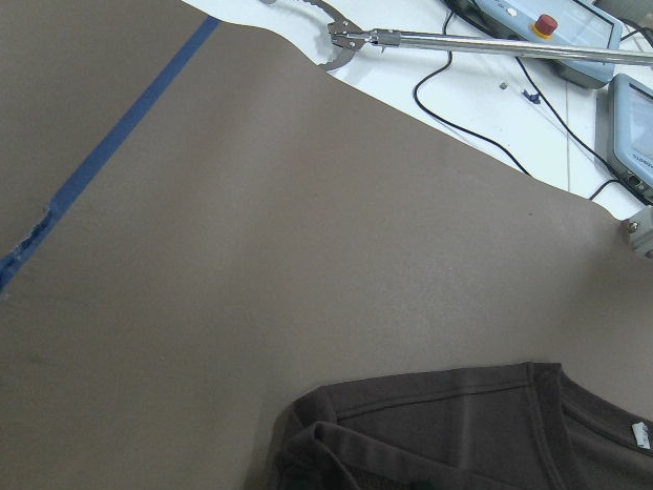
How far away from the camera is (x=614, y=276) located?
0.371m

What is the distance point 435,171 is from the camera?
36.3cm

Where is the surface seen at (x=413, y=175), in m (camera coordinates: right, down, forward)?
(0.063, -0.051, 0.353)

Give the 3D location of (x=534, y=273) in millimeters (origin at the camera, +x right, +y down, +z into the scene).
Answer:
(147, 20, 344)

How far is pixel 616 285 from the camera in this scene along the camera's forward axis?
0.366 meters

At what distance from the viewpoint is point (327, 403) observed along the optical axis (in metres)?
0.246

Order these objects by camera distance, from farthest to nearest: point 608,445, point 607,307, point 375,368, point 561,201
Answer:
point 561,201 → point 607,307 → point 608,445 → point 375,368

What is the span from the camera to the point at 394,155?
357 millimetres

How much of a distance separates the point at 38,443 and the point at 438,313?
21.5 cm

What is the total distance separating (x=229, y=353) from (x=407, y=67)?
0.477 metres

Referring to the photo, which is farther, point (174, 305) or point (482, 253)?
point (482, 253)

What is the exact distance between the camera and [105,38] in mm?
321

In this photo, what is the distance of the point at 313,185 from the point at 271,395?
13.7 centimetres

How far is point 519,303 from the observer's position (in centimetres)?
32.5

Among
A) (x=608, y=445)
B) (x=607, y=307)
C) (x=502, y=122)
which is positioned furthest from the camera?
(x=502, y=122)

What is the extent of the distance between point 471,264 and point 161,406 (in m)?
0.212

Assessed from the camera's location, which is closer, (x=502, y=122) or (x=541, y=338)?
(x=541, y=338)

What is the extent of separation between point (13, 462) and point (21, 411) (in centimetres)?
2.0

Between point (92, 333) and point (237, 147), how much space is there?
14.3cm

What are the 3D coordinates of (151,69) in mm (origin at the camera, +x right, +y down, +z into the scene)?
(-115, -115, 320)

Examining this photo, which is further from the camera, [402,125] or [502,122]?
[502,122]

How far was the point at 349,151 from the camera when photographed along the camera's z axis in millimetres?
343

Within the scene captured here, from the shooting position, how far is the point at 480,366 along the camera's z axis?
0.950ft
